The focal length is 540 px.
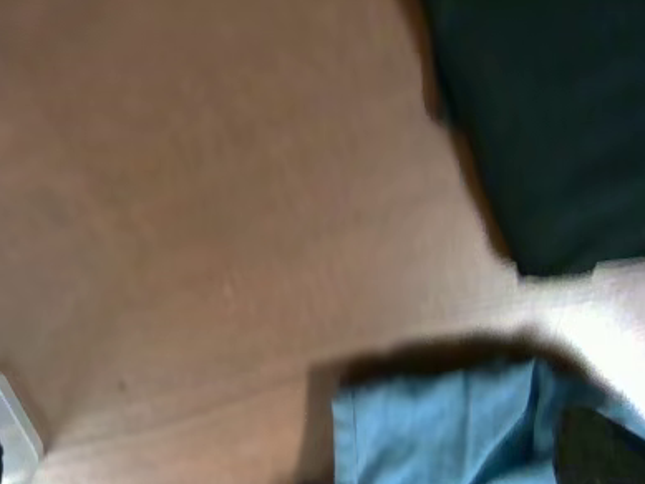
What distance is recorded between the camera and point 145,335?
11.83 inches

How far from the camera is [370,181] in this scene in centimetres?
28.2

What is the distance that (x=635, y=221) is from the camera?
266mm

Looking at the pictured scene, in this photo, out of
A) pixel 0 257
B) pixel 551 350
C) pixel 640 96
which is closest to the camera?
pixel 640 96

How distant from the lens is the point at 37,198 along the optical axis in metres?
0.28

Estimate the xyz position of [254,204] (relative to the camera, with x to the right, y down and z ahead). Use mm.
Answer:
(-37, -20, 283)

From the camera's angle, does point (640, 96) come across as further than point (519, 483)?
No

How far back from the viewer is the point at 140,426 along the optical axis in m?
0.32

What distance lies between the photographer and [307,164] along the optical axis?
279 millimetres

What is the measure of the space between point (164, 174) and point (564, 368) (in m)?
0.24

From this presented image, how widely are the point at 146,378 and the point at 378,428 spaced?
136 mm

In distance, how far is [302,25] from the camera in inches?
10.28

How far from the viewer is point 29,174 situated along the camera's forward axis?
0.27m

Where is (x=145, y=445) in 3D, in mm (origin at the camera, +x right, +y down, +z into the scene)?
(-110, 126, 320)

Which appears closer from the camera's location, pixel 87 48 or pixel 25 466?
pixel 87 48

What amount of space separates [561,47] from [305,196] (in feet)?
0.43

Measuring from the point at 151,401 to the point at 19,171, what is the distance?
0.15 m

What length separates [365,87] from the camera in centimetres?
27.0

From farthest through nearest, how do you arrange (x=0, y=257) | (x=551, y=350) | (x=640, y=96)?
(x=551, y=350) > (x=0, y=257) > (x=640, y=96)

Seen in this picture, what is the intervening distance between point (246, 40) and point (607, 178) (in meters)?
0.18

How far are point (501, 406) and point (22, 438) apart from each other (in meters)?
0.28

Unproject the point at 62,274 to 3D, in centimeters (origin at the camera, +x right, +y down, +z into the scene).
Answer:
(-14.8, 1.8, 28.9)

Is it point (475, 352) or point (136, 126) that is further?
point (475, 352)
